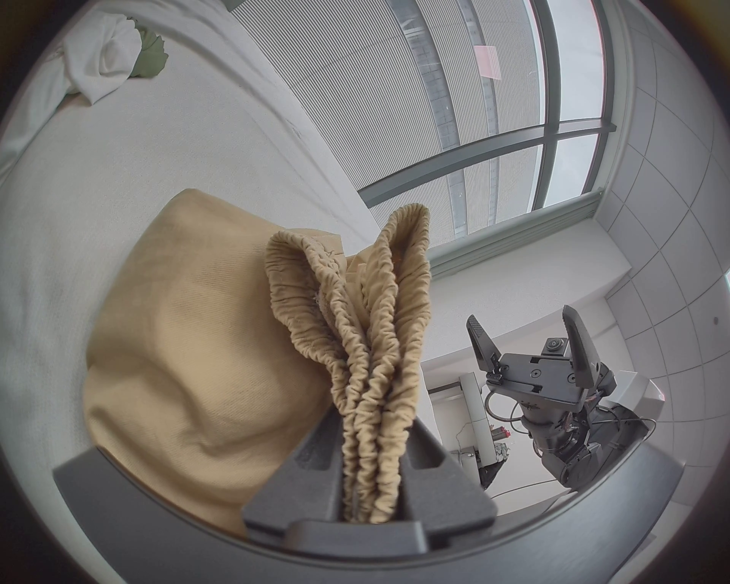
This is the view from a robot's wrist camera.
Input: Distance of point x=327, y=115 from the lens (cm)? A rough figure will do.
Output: 80cm
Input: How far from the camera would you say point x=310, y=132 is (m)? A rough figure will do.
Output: 0.60m
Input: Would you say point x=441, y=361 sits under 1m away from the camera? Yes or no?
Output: No
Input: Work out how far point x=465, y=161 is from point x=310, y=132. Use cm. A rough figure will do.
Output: 98cm
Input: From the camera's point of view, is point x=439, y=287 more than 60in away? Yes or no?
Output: Yes
